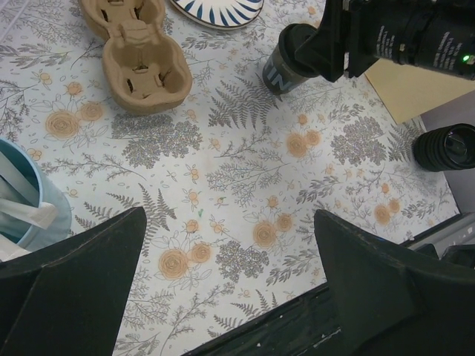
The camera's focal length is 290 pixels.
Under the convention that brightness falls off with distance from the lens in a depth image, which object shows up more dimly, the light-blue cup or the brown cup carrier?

the brown cup carrier

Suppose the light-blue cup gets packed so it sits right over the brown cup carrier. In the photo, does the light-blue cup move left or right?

right

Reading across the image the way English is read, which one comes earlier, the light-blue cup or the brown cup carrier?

the light-blue cup

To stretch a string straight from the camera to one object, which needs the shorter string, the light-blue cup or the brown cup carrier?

the light-blue cup

